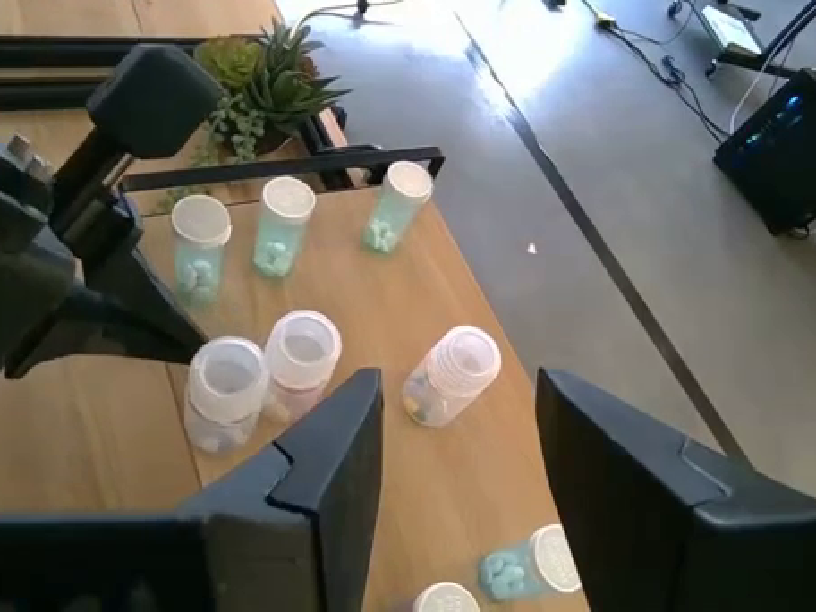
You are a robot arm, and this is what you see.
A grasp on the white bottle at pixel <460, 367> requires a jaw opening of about 32 mm.
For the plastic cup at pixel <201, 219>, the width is 22 mm.
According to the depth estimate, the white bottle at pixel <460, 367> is 277 mm from the camera.
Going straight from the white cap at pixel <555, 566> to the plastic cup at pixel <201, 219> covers 216 mm.
